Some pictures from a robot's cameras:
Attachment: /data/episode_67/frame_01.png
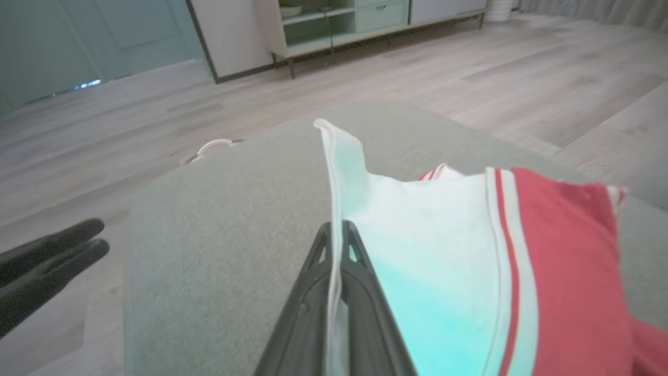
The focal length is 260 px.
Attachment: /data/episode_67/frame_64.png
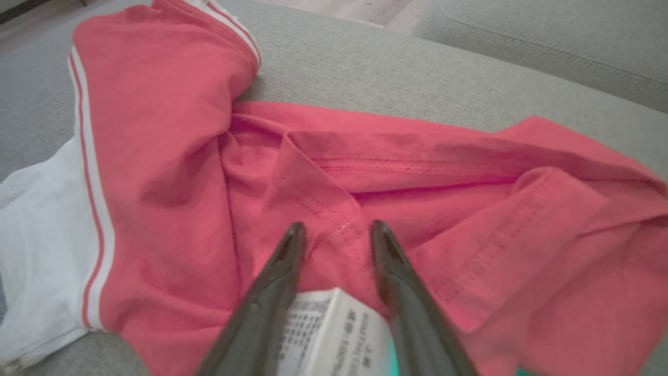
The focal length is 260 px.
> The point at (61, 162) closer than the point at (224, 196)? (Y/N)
N
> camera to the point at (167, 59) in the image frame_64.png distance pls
Approx. 0.4 ft
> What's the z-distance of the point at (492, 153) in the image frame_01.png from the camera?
Approx. 1.0 ft
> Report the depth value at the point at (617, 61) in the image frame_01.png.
Approx. 5.0 ft
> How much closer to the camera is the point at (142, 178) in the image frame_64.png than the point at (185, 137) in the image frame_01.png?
3.8 ft
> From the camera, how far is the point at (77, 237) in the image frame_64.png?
Approx. 0.5 ft
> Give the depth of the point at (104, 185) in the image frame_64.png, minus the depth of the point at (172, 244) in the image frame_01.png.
-0.5 ft
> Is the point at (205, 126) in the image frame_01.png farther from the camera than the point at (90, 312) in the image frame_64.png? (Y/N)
Y
